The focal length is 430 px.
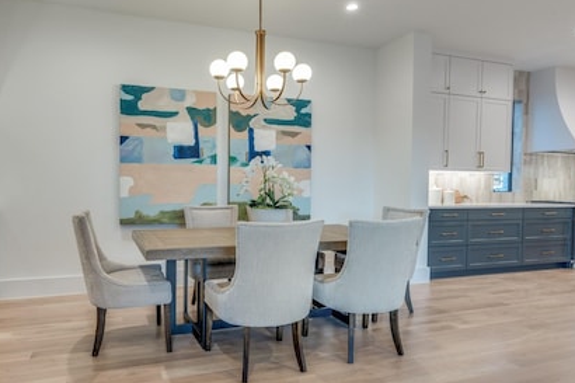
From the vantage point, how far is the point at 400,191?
5102 millimetres

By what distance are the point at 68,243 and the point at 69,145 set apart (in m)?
0.96

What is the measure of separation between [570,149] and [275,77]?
191 inches

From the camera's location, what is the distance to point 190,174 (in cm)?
449

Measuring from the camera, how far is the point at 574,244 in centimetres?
614

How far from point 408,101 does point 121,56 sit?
3.15 m

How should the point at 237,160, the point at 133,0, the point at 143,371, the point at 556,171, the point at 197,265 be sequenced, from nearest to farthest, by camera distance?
the point at 143,371 < the point at 197,265 < the point at 133,0 < the point at 237,160 < the point at 556,171

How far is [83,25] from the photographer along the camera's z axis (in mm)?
4097

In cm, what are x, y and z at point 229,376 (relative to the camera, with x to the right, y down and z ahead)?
(-35, 109, 253)

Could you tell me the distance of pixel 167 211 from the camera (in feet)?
14.5

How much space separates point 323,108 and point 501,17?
2010 mm

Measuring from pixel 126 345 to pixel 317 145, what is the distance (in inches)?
125

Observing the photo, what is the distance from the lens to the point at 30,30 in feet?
12.8

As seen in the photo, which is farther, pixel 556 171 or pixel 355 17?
pixel 556 171

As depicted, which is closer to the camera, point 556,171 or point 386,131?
point 386,131

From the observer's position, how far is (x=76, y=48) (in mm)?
4074

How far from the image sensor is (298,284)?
100 inches

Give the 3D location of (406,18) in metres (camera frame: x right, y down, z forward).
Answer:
(1.20, -1.77, 4.52)

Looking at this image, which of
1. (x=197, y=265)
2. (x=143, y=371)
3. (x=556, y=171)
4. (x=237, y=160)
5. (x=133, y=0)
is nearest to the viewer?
(x=143, y=371)

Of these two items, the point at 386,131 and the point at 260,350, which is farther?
the point at 386,131

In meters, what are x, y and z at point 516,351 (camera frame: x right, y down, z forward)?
(1.56, 1.10, 3.09)

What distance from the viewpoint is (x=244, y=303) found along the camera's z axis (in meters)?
2.45

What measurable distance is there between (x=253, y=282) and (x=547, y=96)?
5.88 metres
